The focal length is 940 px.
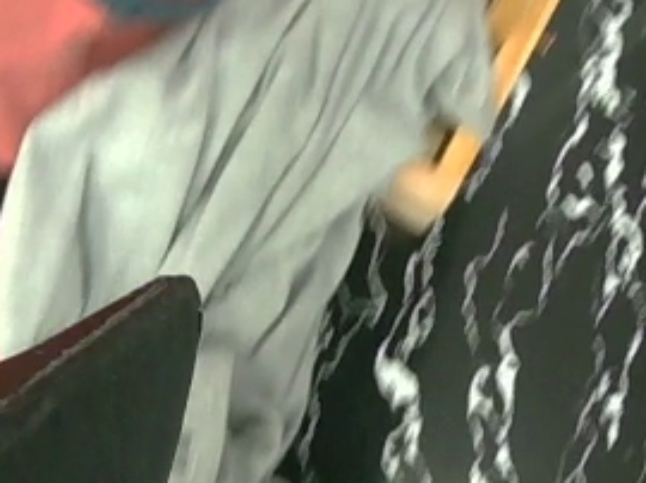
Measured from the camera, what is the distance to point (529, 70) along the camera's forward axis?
0.563m

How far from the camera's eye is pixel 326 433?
1.654ft

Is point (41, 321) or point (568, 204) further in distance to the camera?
point (568, 204)

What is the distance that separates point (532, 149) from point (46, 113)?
0.284 metres

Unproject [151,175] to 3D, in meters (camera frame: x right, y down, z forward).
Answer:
(-0.072, -0.029, 0.416)

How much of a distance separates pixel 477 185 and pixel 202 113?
0.200 meters

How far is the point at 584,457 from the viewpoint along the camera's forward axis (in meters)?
0.519

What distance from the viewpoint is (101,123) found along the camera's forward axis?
15.61 inches

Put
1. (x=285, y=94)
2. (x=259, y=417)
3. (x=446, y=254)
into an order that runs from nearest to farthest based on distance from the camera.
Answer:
(x=285, y=94) < (x=259, y=417) < (x=446, y=254)

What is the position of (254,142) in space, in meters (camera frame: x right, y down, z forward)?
(-0.029, -0.044, 0.415)

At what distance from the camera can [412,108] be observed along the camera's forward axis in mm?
446

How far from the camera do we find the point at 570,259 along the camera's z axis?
1.776 ft

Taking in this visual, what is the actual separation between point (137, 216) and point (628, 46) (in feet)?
1.094

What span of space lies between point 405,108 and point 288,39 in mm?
71

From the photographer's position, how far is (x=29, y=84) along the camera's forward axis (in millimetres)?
380

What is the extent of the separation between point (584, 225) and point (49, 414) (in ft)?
1.576

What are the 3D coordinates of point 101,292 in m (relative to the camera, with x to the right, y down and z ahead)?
(-0.096, 0.022, 0.436)

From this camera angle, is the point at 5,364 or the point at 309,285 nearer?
the point at 5,364

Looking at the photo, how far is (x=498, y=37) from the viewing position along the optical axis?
1.621 ft

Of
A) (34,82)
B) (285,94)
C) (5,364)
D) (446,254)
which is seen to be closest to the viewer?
(5,364)

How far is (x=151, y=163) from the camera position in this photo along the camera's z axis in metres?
0.412

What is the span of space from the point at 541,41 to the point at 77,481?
50.5 centimetres

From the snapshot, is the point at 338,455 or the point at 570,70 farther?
the point at 570,70
